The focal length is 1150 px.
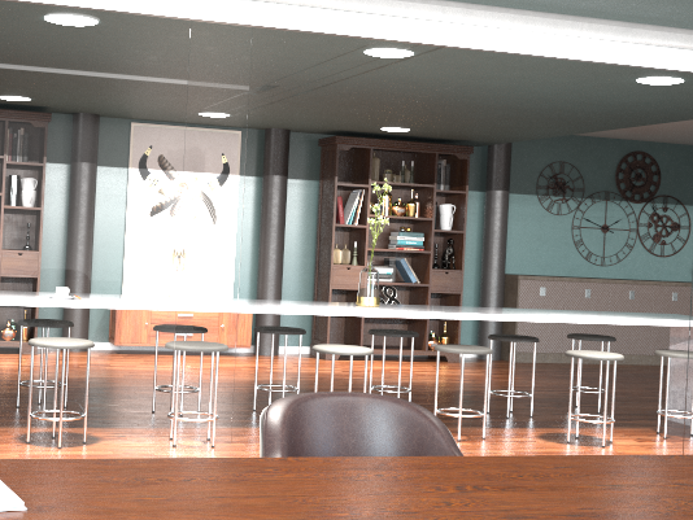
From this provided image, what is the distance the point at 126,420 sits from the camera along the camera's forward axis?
423 cm

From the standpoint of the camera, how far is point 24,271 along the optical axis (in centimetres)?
408

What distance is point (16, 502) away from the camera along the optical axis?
4.98ft

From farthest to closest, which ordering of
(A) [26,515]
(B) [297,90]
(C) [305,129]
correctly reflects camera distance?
(C) [305,129], (B) [297,90], (A) [26,515]

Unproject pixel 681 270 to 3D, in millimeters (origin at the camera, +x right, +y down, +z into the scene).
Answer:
(3423, 103, 12022)

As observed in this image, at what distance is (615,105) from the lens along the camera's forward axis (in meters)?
7.53

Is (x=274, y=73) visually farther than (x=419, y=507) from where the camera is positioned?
Yes

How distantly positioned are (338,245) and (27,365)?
6645 mm

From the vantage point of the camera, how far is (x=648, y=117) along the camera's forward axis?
26.6 feet

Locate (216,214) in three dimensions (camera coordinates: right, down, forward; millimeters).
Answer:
(-494, -172, 4331)

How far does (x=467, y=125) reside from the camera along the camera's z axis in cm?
919

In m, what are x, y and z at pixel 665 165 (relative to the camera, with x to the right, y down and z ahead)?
(3.23, -0.97, 11.91)

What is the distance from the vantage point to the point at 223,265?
4.35 metres

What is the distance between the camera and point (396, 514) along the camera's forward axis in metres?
1.64

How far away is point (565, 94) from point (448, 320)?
409cm

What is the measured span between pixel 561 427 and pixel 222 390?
11.0 feet

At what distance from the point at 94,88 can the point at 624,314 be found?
429 cm

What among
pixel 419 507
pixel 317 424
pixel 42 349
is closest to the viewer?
pixel 419 507

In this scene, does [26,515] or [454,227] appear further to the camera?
[454,227]

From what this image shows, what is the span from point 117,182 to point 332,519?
2807 mm

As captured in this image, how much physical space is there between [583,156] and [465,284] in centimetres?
180

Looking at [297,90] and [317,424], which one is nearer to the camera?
[317,424]

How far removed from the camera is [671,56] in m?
4.97
